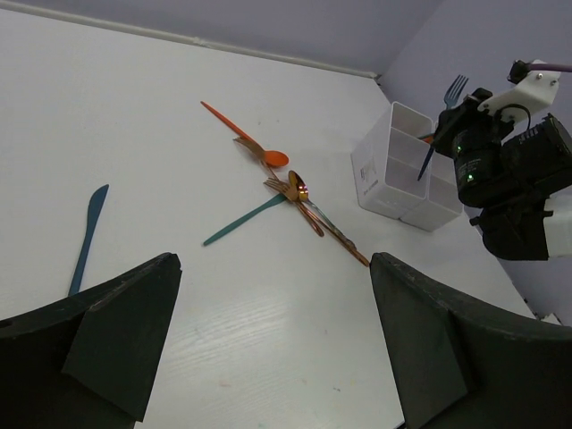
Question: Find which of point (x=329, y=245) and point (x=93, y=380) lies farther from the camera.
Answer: Point (x=329, y=245).

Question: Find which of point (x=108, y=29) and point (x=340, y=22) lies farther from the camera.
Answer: Point (x=340, y=22).

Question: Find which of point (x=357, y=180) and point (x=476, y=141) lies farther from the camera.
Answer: Point (x=357, y=180).

